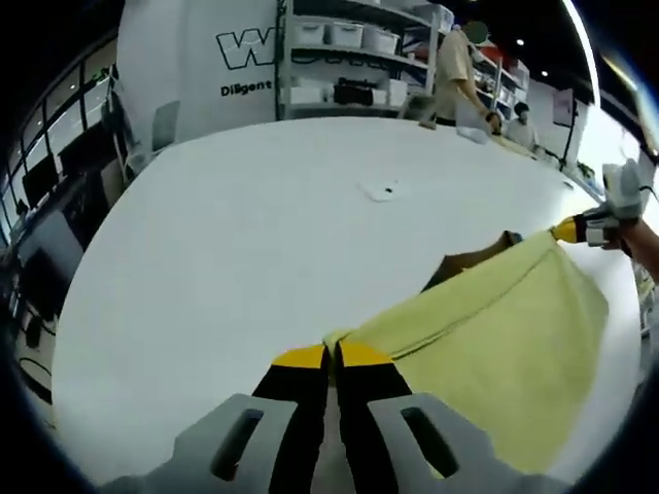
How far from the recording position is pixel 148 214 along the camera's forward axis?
234 mm

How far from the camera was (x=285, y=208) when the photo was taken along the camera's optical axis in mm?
238

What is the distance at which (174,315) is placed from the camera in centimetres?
13.1

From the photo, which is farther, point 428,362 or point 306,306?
point 306,306

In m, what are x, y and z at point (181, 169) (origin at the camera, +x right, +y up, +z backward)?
(-0.320, 0.163, -0.355)

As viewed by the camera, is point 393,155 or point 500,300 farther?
point 393,155

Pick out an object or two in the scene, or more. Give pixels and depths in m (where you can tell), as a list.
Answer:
- pale yellow garment (494, 340): 0.108 m
- white table (237, 257): 0.180 m
- beige shirt (455, 72)

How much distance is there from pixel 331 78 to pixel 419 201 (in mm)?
2419

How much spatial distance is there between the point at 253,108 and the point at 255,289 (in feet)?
7.667

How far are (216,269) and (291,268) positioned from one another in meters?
0.067

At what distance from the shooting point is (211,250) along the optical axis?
0.185 meters

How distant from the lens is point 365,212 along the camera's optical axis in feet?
0.776

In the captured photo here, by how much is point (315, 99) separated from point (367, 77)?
106.1 cm

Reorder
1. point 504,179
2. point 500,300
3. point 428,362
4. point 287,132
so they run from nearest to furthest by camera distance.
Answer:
point 428,362
point 500,300
point 504,179
point 287,132

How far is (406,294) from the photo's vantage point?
157mm

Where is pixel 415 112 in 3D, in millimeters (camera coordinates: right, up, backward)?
(677, 1125, -1492)

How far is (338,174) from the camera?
30.9cm

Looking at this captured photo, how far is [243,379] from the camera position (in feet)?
0.347
